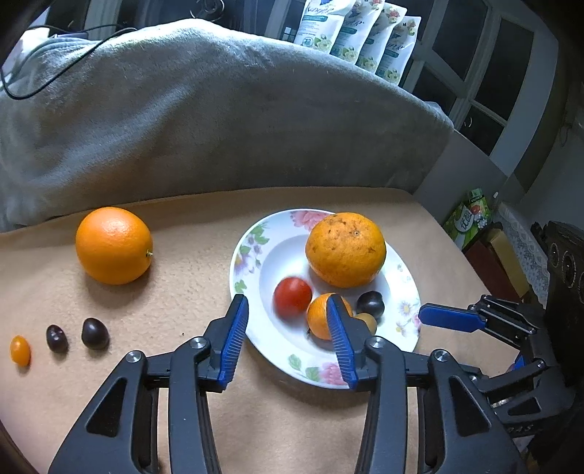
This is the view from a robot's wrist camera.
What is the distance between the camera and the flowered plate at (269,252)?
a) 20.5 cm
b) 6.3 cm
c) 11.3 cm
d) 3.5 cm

a) 20.5 cm

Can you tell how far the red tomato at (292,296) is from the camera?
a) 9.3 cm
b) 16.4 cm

b) 16.4 cm

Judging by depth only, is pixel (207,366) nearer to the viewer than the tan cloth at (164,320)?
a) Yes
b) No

a) Yes

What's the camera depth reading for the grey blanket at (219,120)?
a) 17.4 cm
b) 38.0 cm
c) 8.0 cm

a) 17.4 cm

